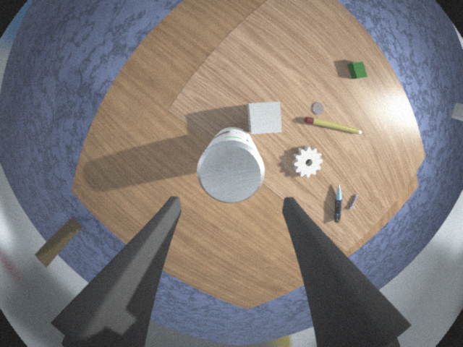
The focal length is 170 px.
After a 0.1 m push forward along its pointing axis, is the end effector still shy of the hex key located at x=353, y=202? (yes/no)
Yes.
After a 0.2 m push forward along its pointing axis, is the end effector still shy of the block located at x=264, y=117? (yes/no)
No.
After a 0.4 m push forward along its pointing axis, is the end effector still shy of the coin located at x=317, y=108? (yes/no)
No.
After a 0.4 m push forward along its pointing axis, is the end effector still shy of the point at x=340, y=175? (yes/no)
No.
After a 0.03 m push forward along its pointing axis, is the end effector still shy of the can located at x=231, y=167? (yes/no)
Yes.
